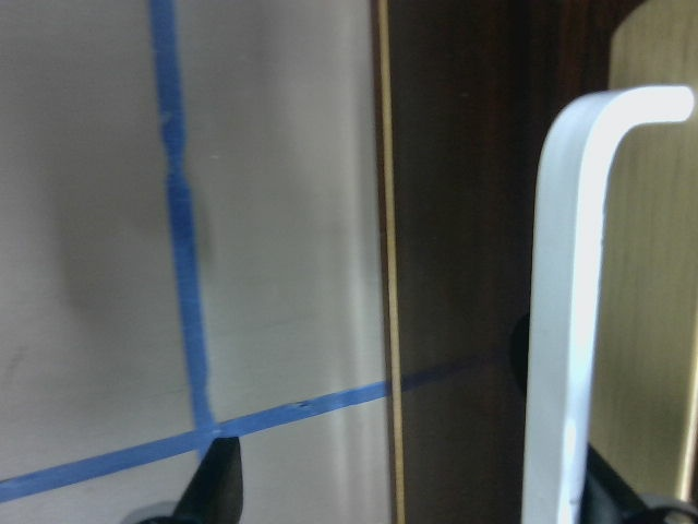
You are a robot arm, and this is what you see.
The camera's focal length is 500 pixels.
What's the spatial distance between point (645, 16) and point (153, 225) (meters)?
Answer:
0.195 m
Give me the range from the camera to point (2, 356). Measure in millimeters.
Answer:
208 mm
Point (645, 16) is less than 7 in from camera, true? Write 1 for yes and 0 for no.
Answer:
1
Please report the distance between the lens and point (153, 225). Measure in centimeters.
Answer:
22.2 cm
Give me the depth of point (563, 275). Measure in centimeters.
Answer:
11.4 cm
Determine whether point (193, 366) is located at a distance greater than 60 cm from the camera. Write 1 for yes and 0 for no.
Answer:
0
